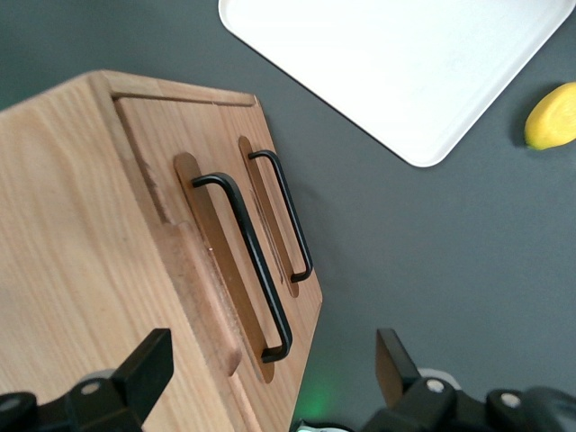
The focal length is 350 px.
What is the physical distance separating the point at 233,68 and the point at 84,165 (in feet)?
1.140

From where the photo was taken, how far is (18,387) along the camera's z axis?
0.298 metres

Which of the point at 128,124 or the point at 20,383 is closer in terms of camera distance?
the point at 128,124

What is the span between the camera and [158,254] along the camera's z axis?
0.222m

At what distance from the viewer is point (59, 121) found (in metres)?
0.211

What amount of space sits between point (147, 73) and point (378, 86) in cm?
35.3

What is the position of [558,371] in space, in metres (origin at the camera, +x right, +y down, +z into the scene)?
(0.408, 0.238, 0.528)

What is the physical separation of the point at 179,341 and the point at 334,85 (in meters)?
0.385

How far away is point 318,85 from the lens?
0.484 meters

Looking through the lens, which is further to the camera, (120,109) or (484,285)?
(484,285)

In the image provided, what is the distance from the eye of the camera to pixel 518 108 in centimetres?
44.0

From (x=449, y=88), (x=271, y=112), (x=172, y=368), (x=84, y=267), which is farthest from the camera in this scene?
(x=271, y=112)

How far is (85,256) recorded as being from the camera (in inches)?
9.33

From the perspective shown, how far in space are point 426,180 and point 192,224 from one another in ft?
1.172

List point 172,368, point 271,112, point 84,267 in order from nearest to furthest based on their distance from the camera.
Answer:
point 172,368 < point 84,267 < point 271,112

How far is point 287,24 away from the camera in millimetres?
471

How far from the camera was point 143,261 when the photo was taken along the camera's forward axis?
0.227m

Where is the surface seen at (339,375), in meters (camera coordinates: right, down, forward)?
(0.085, 0.288, 0.623)

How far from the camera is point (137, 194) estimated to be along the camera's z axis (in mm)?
216

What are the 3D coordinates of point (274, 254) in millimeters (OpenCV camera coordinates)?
(-22, 45, 410)

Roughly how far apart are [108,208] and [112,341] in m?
0.105

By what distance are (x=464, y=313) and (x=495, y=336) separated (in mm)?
60

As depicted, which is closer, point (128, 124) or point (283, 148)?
point (128, 124)
